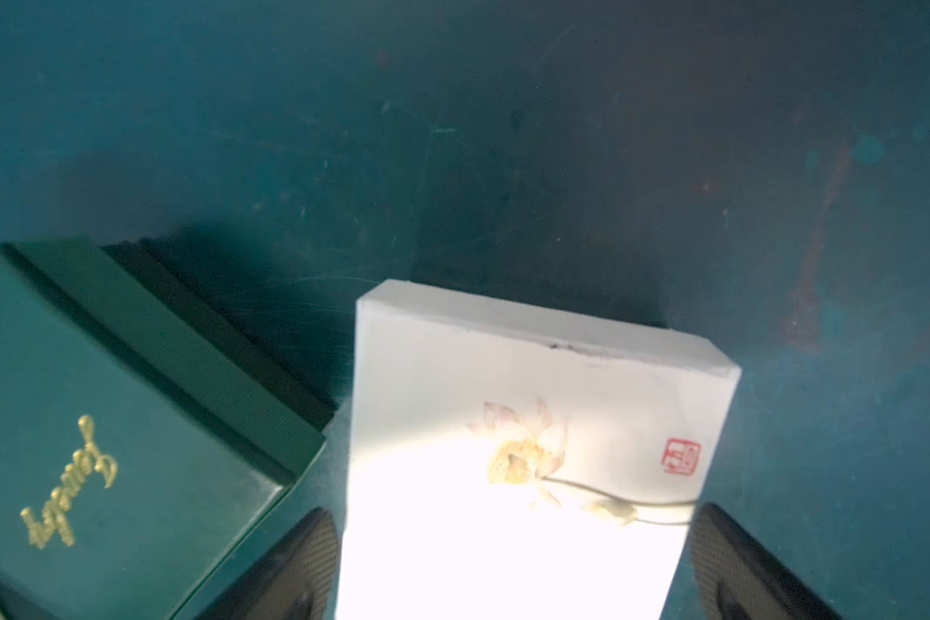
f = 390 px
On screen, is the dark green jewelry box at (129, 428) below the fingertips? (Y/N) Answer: N.
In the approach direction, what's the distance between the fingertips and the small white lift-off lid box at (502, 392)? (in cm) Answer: 1.1 cm from the fingertips.
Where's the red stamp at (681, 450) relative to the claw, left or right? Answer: Right, I think.
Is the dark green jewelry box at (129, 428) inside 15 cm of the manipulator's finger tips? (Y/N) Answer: Y
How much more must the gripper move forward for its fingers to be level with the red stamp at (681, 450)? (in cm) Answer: 0.7 cm or so.
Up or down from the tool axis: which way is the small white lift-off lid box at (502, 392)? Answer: You'd move up.
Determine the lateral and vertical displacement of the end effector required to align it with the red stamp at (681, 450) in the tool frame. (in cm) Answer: Move 4.1 cm to the right and 2.1 cm up.
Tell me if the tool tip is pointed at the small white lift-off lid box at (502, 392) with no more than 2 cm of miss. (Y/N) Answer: N
